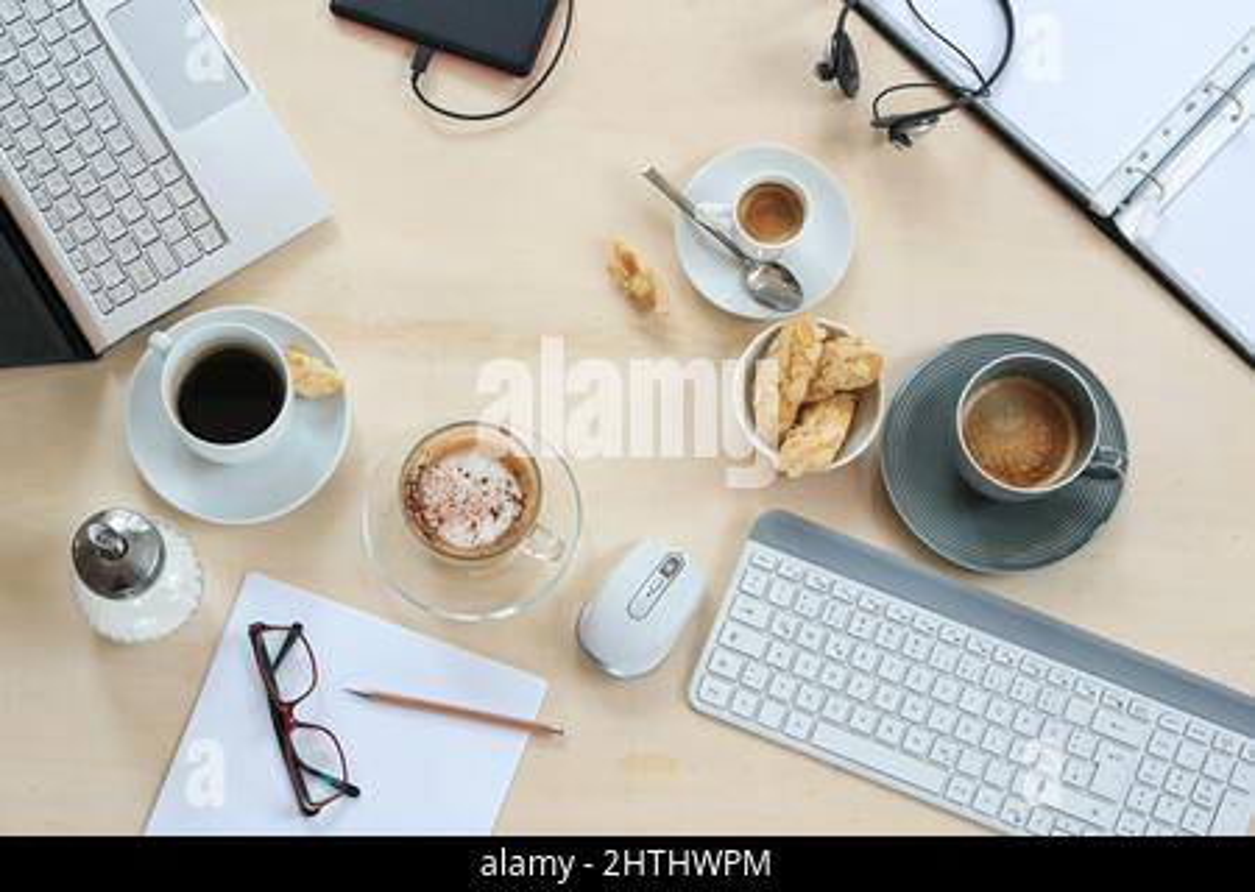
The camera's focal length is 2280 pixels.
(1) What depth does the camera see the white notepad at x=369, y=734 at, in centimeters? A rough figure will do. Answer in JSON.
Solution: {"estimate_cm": 152}
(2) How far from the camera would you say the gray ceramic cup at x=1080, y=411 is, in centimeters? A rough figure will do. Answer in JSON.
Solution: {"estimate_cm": 152}
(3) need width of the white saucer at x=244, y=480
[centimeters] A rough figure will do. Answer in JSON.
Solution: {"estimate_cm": 15}
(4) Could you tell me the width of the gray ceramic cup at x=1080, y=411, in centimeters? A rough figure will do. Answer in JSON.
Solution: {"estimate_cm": 10}
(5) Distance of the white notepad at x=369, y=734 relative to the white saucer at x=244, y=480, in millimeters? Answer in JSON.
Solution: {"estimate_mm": 189}
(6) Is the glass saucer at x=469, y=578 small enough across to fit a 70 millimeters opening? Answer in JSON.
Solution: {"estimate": false}
